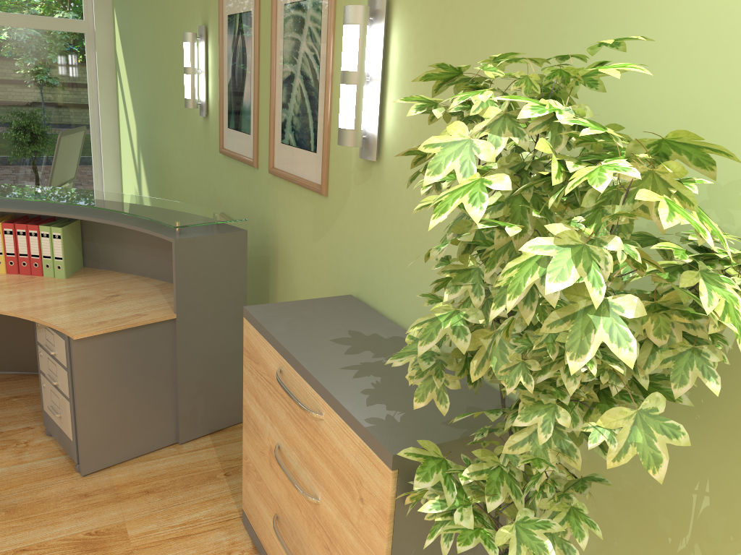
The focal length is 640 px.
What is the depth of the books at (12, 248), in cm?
354.6
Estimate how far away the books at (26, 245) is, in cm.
354.6
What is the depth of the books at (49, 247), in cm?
353.4
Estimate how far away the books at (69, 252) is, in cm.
352.3
